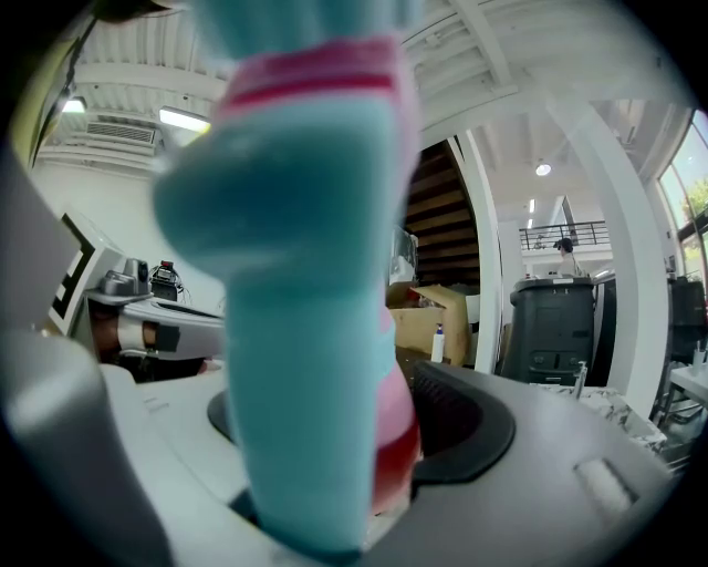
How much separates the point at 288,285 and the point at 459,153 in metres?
2.330

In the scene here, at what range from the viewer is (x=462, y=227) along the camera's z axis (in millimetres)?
2004

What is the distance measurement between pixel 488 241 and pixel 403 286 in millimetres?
705

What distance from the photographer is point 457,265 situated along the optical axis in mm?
2407

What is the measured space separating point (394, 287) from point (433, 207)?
1400mm

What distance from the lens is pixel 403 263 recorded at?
1.665 meters

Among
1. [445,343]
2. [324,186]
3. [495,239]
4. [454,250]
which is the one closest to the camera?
[324,186]

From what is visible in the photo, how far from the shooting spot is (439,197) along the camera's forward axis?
1864 mm

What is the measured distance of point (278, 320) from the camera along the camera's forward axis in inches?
2.32

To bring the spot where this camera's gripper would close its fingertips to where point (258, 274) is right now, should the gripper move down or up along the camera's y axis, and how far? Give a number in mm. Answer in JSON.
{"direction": "up", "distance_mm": 56}

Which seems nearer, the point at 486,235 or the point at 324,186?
the point at 324,186

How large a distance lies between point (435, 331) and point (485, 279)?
47.1cm

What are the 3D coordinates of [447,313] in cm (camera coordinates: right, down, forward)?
(51.7, 18.8, 86.9)

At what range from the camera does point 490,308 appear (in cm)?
85.9

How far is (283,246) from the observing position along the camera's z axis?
6.0 centimetres

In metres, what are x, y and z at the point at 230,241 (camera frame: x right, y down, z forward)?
(-0.052, -0.016, 0.059)

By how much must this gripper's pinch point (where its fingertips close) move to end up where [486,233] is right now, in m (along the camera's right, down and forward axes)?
(0.871, -0.370, 0.819)

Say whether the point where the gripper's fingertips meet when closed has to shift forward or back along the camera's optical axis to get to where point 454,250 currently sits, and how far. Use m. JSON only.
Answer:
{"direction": "forward", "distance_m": 2.173}

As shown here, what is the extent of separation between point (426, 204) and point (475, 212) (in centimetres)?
114.6

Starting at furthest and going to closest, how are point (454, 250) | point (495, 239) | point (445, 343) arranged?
point (454, 250) → point (495, 239) → point (445, 343)

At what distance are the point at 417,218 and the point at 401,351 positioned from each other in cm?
198.2

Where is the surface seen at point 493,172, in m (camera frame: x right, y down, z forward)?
(3.617, -2.851, 3.178)

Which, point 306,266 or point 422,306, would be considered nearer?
point 306,266

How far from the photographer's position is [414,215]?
2.201 metres

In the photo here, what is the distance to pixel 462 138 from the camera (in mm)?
1048

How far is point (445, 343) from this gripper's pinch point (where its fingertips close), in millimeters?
945

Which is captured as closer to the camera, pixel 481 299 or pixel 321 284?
pixel 321 284
